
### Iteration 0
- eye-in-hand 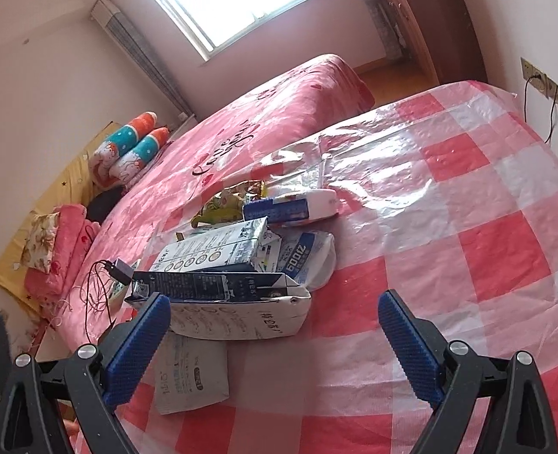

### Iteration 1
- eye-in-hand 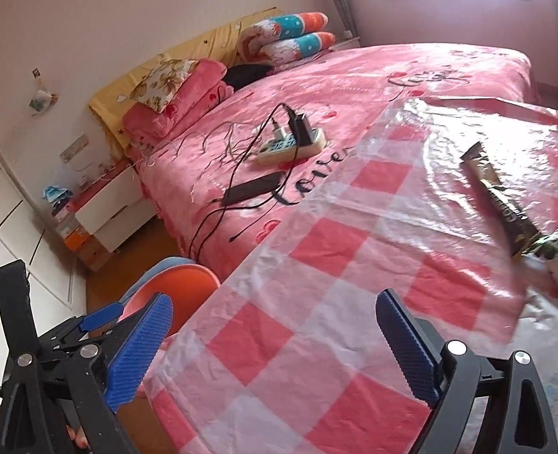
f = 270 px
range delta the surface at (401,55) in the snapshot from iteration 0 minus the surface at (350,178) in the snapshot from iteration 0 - 149.9 centimetres
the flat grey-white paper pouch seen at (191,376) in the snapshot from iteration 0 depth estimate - 18.3 centimetres
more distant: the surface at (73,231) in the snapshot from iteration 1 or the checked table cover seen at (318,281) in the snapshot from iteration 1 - the surface at (73,231) in the snapshot from iteration 1
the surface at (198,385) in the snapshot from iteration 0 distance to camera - 17.6 centimetres
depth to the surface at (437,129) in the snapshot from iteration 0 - 23.2 centimetres
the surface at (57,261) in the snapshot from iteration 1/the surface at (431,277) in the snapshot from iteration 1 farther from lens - the surface at (57,261) in the snapshot from iteration 1
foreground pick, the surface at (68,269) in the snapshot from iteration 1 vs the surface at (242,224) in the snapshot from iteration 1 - the surface at (242,224) in the snapshot from iteration 1
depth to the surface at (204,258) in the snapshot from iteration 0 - 20.6 centimetres
